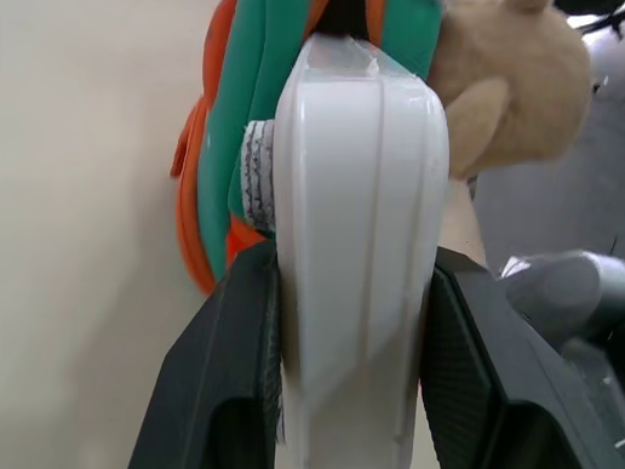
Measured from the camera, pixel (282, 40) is 124 mm away.
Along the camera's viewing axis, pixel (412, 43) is 141 mm out.
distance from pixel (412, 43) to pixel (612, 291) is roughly 405 mm
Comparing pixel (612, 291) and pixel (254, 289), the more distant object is pixel (612, 291).
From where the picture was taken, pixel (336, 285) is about 74 mm away.
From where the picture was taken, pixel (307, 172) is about 69 mm away.
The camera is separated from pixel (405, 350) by 78 mm.
